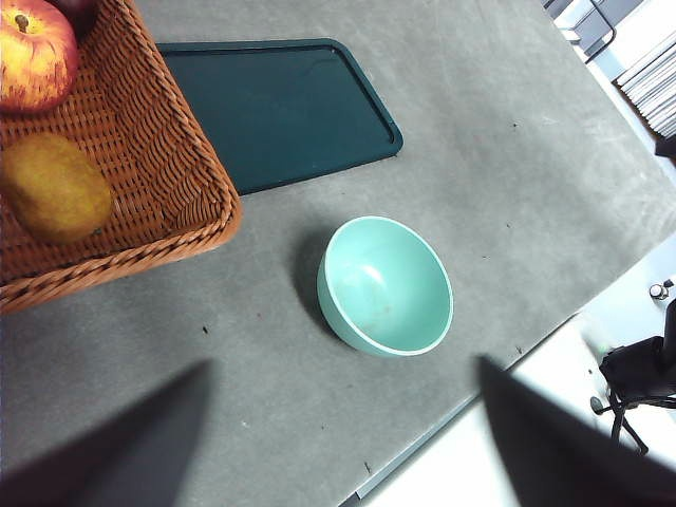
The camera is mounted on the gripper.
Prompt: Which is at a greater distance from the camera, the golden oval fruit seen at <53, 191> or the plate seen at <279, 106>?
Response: the plate

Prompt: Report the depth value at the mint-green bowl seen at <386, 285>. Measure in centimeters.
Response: approximately 44.6 cm

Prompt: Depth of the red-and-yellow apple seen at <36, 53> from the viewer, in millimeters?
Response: approximately 299 mm

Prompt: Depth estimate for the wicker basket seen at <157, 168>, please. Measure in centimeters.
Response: approximately 36.0 cm

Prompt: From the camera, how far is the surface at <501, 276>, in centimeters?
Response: approximately 53.5 cm

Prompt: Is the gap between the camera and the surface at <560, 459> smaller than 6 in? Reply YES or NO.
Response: YES

